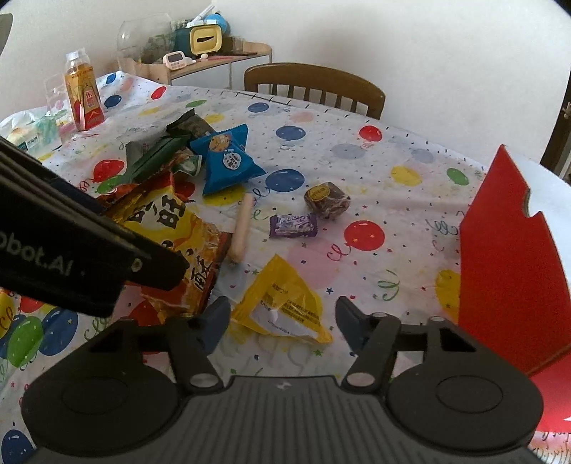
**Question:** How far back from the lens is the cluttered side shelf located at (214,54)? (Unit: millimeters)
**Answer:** 890 millimeters.

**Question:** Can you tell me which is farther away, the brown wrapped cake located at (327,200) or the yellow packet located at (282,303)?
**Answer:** The brown wrapped cake.

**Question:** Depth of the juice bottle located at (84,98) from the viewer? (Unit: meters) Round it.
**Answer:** 0.37 meters.

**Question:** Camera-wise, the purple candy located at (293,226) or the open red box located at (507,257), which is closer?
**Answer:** The open red box.

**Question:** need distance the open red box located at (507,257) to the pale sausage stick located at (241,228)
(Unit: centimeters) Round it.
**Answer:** 20 centimeters.

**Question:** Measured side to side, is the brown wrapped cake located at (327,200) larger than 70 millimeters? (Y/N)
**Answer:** N.

